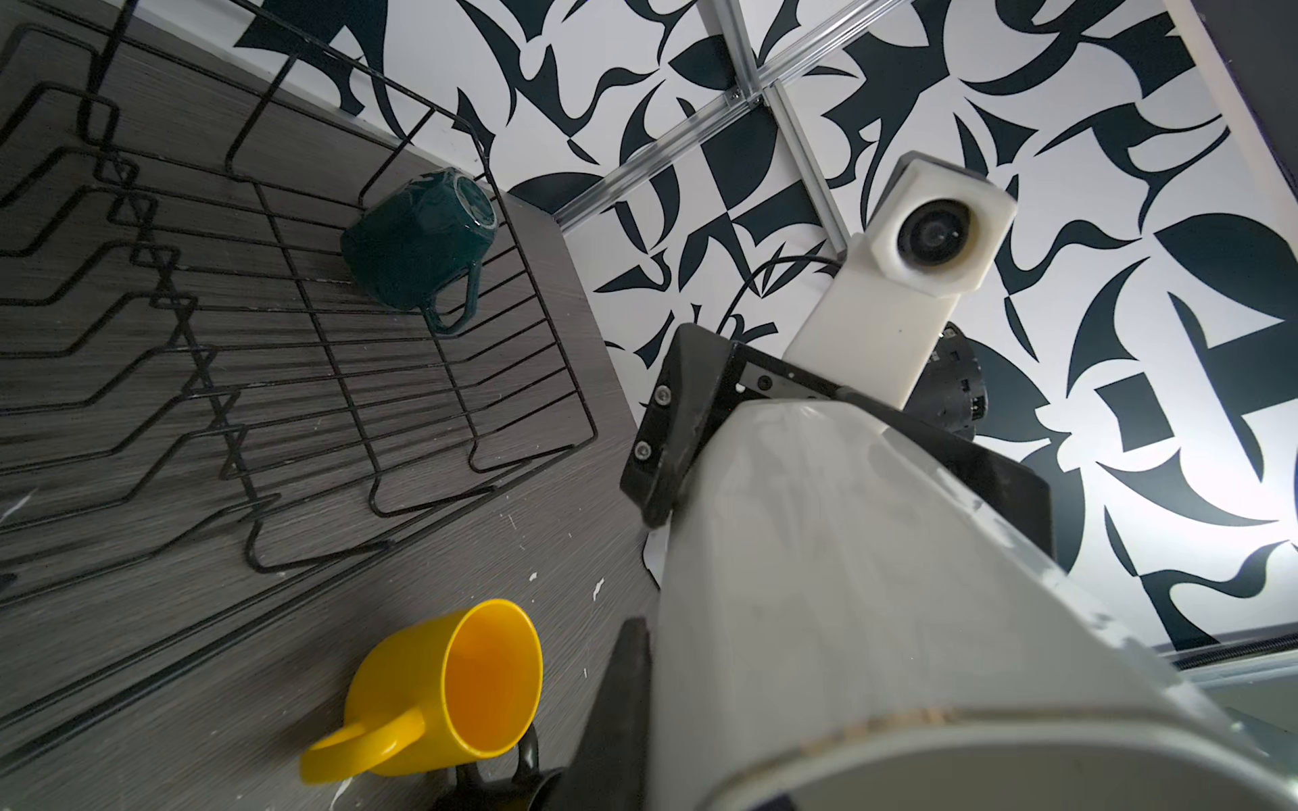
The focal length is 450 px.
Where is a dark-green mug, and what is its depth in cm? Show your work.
Position in the image: (416, 243)
Edge pixels: (379, 301), (490, 202)
Size in pixels = sqrt((490 - 379)^2 + (301 - 202)^2) = 149 px
Actual size: about 12.7 cm
Depth = focal length * actual size / size in pixels = 450 * 12.7 / 149 = 38.4 cm
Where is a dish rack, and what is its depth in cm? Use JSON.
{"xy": [182, 192], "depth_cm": 30.3}
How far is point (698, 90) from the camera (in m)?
0.765
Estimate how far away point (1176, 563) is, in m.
0.646
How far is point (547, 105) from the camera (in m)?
0.655
